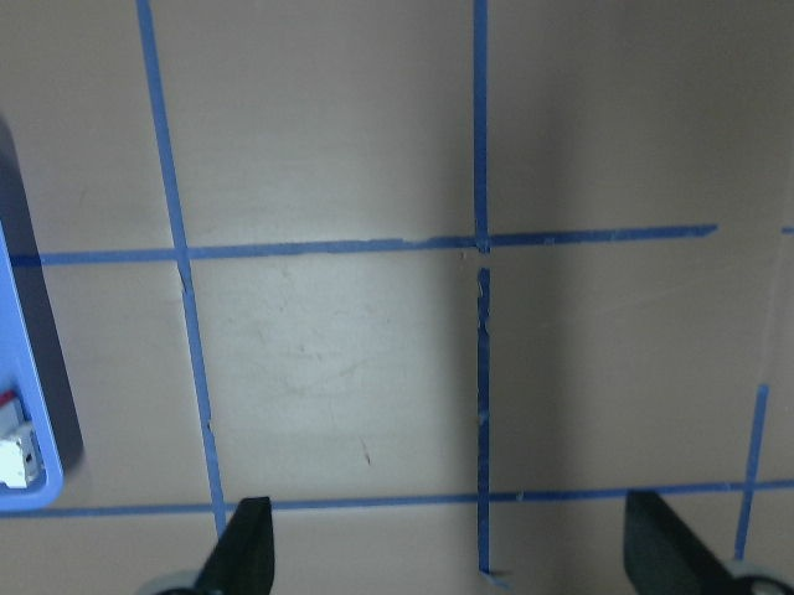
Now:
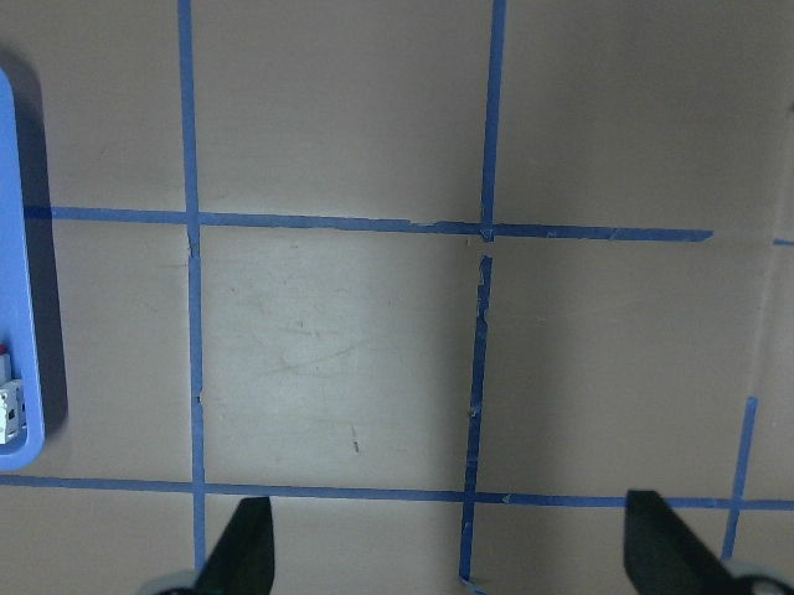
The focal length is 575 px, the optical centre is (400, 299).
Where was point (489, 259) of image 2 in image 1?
[487, 271]
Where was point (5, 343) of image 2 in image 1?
[13, 389]
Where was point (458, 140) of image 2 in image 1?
[446, 152]
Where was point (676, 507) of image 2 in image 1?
[688, 495]
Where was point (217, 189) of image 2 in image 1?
[203, 223]
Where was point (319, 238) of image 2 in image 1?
[312, 263]
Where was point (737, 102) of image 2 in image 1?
[740, 87]
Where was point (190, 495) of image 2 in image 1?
[211, 515]
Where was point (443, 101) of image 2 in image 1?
[427, 112]
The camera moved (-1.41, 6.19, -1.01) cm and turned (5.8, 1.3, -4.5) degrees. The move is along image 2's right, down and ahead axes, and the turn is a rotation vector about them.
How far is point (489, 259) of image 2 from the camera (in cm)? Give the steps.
Same point in image 1: (487, 271)
Lens distortion: small
With the camera's turn undone = (487, 271) rotated by (-5.8, -1.3, 4.5) degrees = (473, 336)
Parallax in y = 336 - 259 = 77 px
Pixels from centre = 336 - 299 = 37 px
Depth = (focal length * move down - pixels from centre * move ahead) / parallax = (575 * 6.19 - 37 * (-1.01)) / 77 = (3559.25 - (-37.37)) / 77 = 3596.62 / 77 = 46.7 cm
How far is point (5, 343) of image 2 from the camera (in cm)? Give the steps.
Same point in image 1: (13, 389)
Lens distortion: small
With the camera's turn undone = (13, 389) rotated by (-5.8, -1.3, 4.5) degrees = (-22, 419)
Parallax in y = 419 - 343 = 76 px
Pixels from centre = 419 - 299 = 120 px
Depth = (focal length * move down - pixels from centre * move ahead) / parallax = (575 * 6.19 - 120 * (-1.01)) / 76 = (3559.25 - (-121.2)) / 76 = 3680.45 / 76 = 48.4 cm
